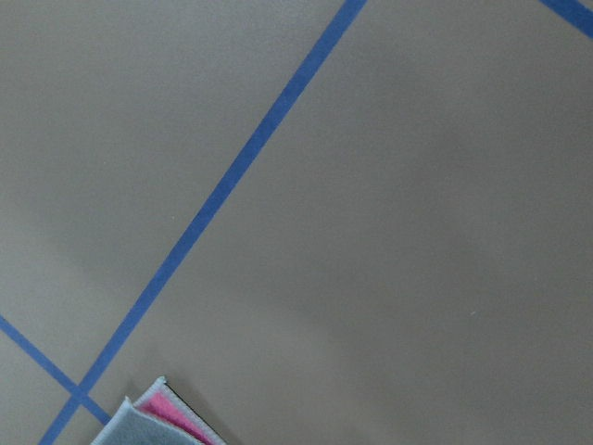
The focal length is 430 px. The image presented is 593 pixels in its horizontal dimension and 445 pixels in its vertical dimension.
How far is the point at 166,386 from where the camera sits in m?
0.307

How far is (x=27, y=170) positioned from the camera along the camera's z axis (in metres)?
0.310

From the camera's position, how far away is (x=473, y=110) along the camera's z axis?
0.233 metres

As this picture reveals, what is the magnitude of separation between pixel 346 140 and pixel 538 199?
0.360 ft

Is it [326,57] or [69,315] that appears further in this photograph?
[69,315]

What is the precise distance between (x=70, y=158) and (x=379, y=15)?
0.739ft

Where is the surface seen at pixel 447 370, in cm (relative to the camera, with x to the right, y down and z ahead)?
(9.1, 9.0, 25.8)

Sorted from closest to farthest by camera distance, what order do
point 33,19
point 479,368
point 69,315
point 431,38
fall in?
point 431,38 < point 479,368 < point 33,19 < point 69,315

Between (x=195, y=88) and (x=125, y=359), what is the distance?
200mm

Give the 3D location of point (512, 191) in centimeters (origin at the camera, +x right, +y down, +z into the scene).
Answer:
(11.9, -1.6, 23.4)

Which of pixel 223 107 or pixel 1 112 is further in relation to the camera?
pixel 1 112

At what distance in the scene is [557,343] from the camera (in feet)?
0.789

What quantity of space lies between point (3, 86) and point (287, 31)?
213 mm

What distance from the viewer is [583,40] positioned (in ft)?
0.708

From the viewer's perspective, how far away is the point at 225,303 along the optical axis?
0.287 m

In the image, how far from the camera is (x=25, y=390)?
34.2 centimetres

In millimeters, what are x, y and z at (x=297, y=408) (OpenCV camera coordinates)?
(1, 125, 286)

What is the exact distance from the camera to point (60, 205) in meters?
0.308

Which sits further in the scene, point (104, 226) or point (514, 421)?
point (104, 226)

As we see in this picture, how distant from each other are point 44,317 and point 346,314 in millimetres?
232

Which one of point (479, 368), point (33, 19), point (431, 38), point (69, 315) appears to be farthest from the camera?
point (69, 315)

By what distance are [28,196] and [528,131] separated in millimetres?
334

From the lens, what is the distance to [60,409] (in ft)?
1.103
